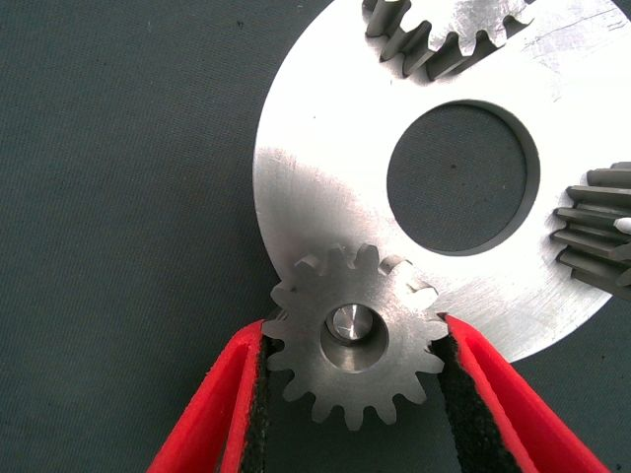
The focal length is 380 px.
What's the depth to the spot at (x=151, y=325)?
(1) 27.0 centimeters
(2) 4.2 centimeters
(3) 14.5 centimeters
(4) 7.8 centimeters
3

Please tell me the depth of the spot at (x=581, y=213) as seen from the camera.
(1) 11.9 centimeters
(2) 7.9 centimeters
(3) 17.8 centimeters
1

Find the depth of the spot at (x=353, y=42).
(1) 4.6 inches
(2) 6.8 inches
1

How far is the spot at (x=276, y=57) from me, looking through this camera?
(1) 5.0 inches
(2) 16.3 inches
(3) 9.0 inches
1

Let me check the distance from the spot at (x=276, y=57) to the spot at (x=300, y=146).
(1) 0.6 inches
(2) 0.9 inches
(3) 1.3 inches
3

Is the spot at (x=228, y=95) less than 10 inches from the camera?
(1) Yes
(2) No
1

